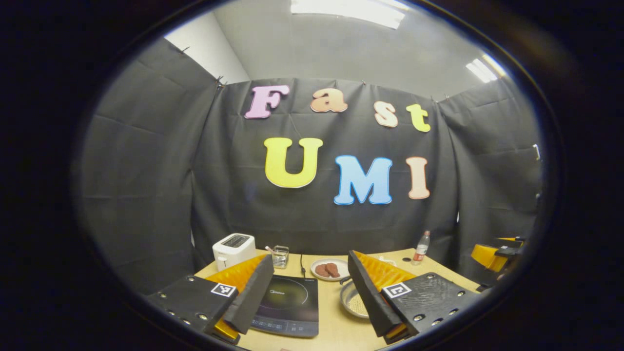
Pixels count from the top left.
Is point (x=335, y=224) less than 2000mm from the camera?
Answer: yes
What's the distance between point (x=244, y=125) and point (x=248, y=265)?
Answer: about 1067mm
Check whether the distance from the camera to point (x=244, y=125) exceeds 430mm.
Answer: yes
How far apart are point (x=303, y=138) and point (x=228, y=176) in real space, point to point?
Answer: about 569mm
What depth would a depth sensor at the camera report for point (x=228, y=176)?
Answer: about 935mm
